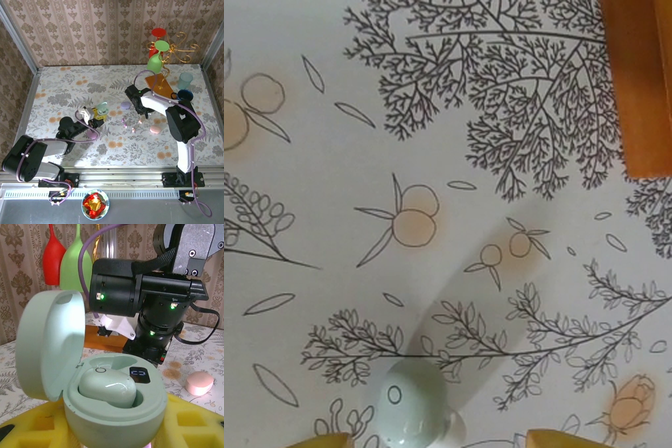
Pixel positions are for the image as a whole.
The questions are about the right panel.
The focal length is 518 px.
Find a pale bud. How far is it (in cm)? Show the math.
Pixel: (412, 418)
Edges: (374, 404), (454, 410)
Apparent span = √((454 − 374)² + (410 − 404)²) = 80 px
Physical span ≈ 1.9 cm
Depth = focal length × physical span / apparent span = 518 × 1.9 / 80 = 12.3 cm
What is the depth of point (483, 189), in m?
0.130
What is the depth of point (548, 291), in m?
0.142
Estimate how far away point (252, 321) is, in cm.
11.1
